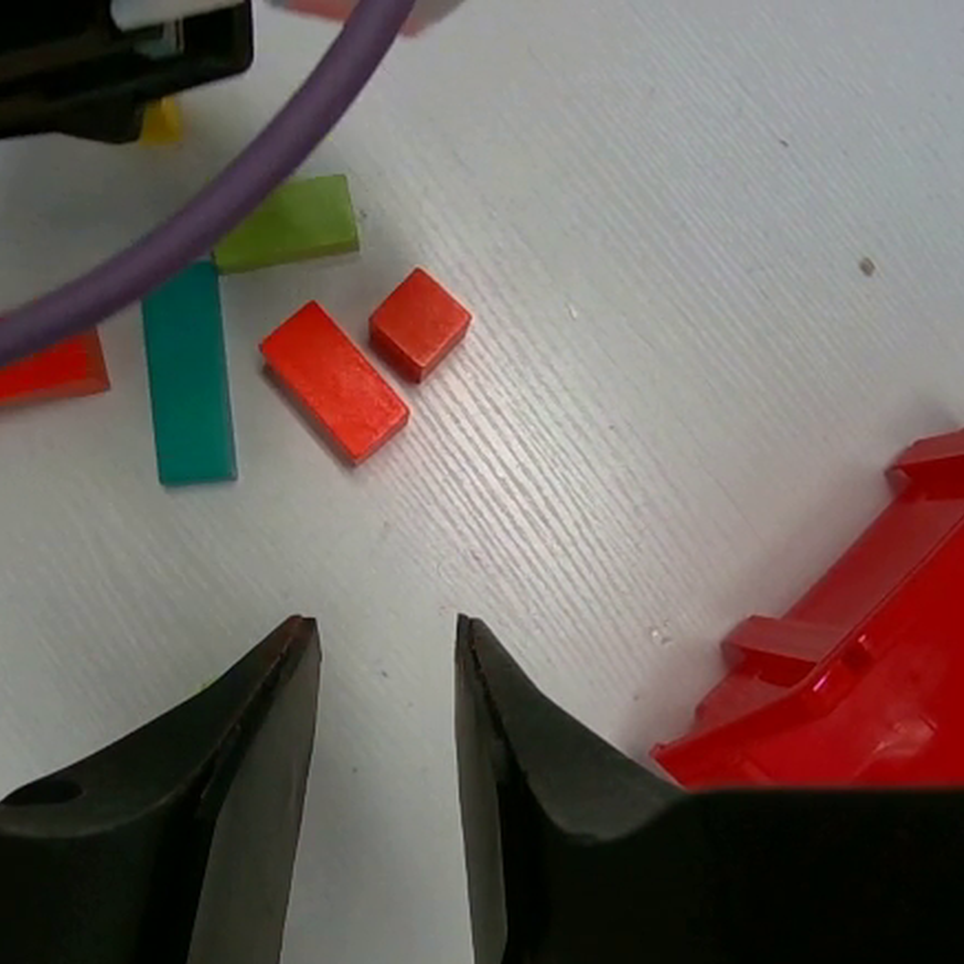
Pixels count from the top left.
The vertical direction in the picture that takes the red block at (x=312, y=354) to the red plastic bin at (x=958, y=649) is down.
Since the red plastic bin at (x=958, y=649) won't move, the small red cube at (x=418, y=325) must go to the right in the image to meet it.
The red plastic bin at (x=958, y=649) lies, in relation to the teal bar at (x=188, y=380), on the right side of it in the image.
In the image, the sideways direction away from the red block at (x=312, y=354) for the gripper is right.
The way the small red cube at (x=418, y=325) must go, vertically in the frame, to land at the red plastic bin at (x=958, y=649) is down.
The vertical direction in the picture that takes the red plastic bin at (x=958, y=649) to the teal bar at (x=188, y=380) is up.
